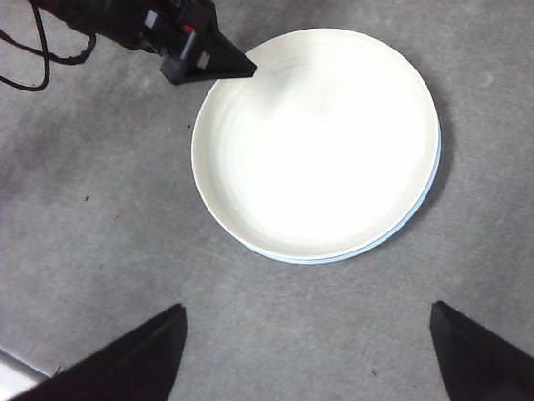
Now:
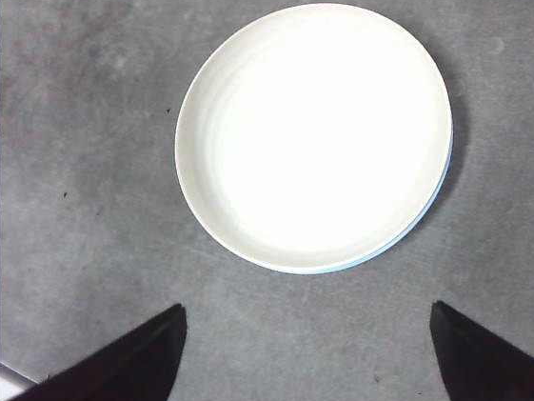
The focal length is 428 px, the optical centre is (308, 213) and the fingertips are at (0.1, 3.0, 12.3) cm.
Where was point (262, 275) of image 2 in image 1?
[269, 276]
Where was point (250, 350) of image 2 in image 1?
[256, 344]
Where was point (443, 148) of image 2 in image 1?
[430, 159]
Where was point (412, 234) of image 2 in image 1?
[409, 241]
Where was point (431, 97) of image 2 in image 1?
[421, 115]
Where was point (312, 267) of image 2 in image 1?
[320, 256]
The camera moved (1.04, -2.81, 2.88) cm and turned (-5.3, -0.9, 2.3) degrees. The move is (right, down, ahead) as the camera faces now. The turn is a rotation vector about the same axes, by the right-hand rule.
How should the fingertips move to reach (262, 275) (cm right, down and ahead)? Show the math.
Match in image 1: (269, 276)
Lens distortion: small
Corrected for the turn = (269, 276) rotated by (5.3, 0.9, -2.3) degrees = (278, 237)
Parallax in y = 237 - 275 = -38 px
Pixels from centre = 237 - 213 = 24 px
Depth = (focal length · move down - pixels from centre · move ahead) / parallax = (428 · (-2.81) - 24 · 2.88) / (-38) = (-1202.68 - 69.12) / (-38) = -1271.8 / (-38) = 33.5 cm
Right of the camera = (x - centre x) · depth / focal length = (262 - 308) · 33.5 / 428 = -3.6 cm
Down from the camera = (y - centre y) · depth / focal length = (275 - 213) · 33.5 / 428 = 4.9 cm
Offset = (right, down, depth) - fingertips = (-3.6, 4.9, 33.5) - (0.1, 3.0, 12.3) = (-3.7, 1.9, 21.2) cm
If I closed now, would that point be between the fingertips? no
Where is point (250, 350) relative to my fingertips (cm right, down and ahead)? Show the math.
Match in image 1: (256, 344)
Lens distortion: small
Corrected for the turn = (256, 344) rotated by (5.3, 0.9, -2.3) degrees = (268, 303)
Parallax in y = 303 - 350 = -47 px
Pixels from centre = 303 - 213 = 90 px
Depth = (focal length · move down - pixels from centre · move ahead) / parallax = (428 · (-2.81) - 90 · 2.88) / (-47) = (-1202.68 - 259.2) / (-47) = -1461.88 / (-47) = 31.1 cm
Right of the camera = (x - centre x) · depth / focal length = (250 - 308) · 31.1 / 428 = -4.2 cm
Down from the camera = (y - centre y) · depth / focal length = (350 - 213) · 31.1 / 428 = 10.0 cm
Offset = (right, down, depth) - fingertips = (-4.2, 10.0, 31.1) - (0.1, 3.0, 12.3) = (-4.3, 7.0, 18.8) cm
If I closed now, would that point be between the fingertips? no
